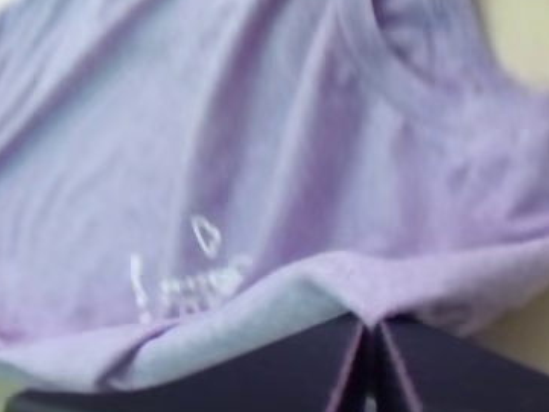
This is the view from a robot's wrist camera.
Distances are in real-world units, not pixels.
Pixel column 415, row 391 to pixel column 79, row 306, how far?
0.275 meters
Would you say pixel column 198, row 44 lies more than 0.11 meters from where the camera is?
yep
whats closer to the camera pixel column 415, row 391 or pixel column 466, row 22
pixel column 415, row 391
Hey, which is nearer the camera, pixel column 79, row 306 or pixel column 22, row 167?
pixel column 79, row 306
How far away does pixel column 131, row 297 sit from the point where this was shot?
0.267 meters
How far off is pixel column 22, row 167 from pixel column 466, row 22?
0.315 meters
